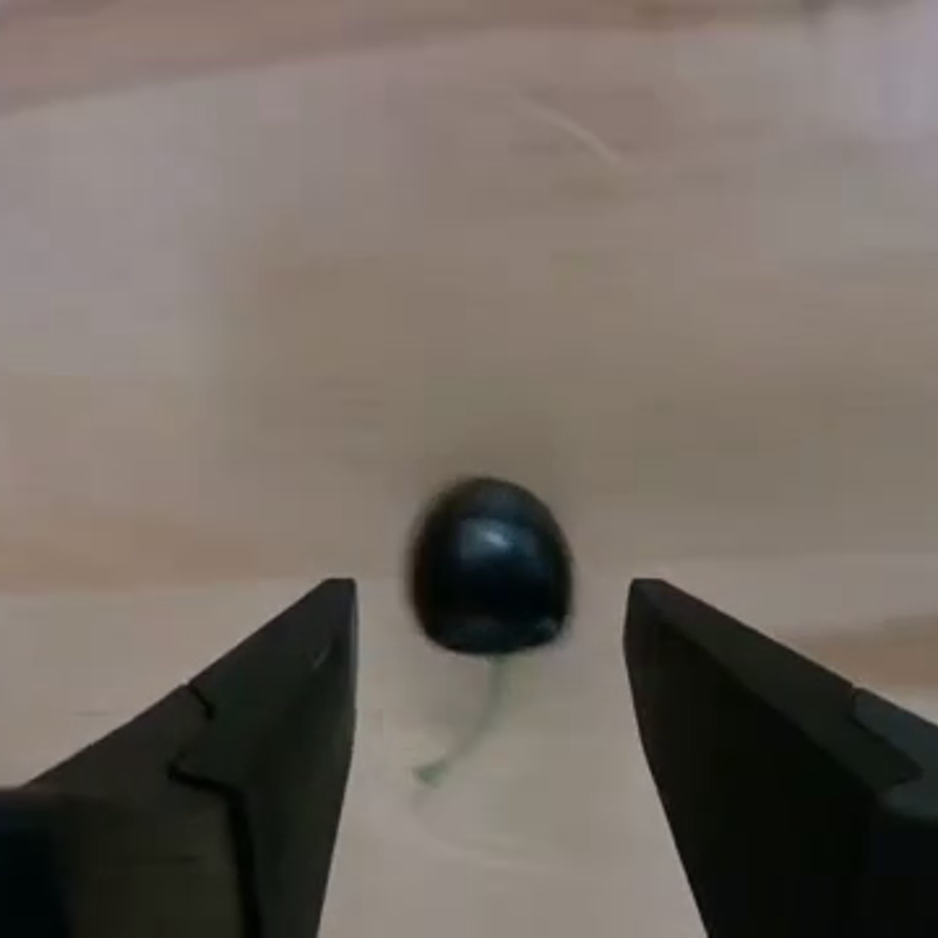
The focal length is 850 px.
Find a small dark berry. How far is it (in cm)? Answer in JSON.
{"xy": [491, 566], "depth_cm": 11.9}
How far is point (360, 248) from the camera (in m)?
0.122
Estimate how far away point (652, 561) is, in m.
0.136
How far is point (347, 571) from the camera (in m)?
0.145
